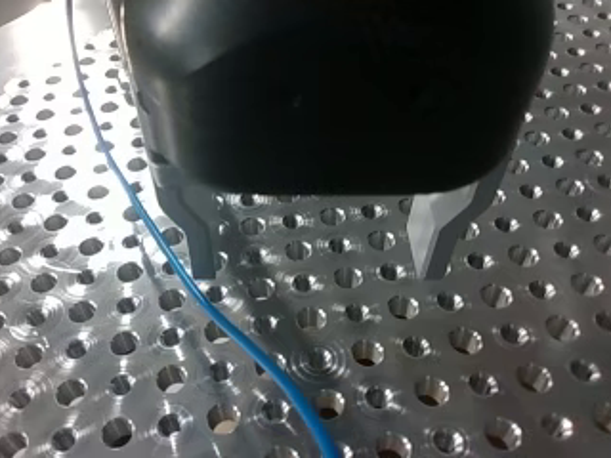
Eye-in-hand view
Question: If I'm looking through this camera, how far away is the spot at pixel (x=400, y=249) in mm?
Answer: 195

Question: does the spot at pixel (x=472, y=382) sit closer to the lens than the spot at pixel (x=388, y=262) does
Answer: Yes.

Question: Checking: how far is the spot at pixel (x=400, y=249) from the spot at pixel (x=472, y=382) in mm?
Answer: 50

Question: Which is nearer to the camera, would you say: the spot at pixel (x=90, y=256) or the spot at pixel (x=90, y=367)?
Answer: spot at pixel (x=90, y=367)

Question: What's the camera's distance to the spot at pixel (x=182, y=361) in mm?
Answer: 167

